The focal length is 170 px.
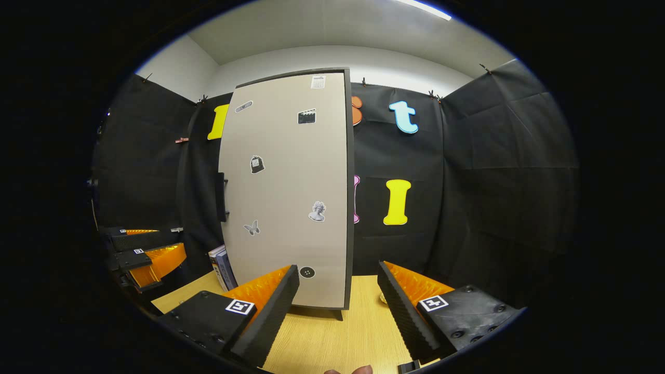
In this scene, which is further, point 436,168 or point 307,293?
point 436,168

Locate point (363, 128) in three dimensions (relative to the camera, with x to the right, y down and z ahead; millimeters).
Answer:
(158, -375, 815)

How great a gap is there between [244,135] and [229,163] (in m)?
0.084

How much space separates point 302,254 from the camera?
32.9cm

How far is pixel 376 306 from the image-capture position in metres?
0.453

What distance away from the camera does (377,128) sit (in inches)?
32.08

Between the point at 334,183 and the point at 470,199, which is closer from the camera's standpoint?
the point at 334,183

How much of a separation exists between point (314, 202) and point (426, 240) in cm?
81.8

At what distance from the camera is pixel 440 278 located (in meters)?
0.661

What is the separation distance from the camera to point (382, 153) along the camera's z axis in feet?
2.715

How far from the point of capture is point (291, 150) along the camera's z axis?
1.074ft

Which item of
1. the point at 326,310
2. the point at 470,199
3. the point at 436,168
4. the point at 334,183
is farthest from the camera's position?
the point at 436,168

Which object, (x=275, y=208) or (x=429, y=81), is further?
(x=429, y=81)

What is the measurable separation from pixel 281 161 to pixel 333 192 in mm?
131

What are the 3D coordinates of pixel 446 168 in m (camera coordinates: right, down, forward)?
(0.652, -0.150, 0.794)

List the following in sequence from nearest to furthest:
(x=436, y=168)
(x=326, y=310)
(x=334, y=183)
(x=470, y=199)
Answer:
(x=334, y=183) → (x=326, y=310) → (x=470, y=199) → (x=436, y=168)

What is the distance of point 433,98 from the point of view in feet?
2.680

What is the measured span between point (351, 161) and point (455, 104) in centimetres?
91.2

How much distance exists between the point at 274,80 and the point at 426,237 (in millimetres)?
1060

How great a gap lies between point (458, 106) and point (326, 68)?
82.5 cm

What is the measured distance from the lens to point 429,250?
818 millimetres

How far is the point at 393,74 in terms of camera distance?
0.838 meters

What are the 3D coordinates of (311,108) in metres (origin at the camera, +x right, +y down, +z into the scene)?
(-0.048, -0.206, 0.323)
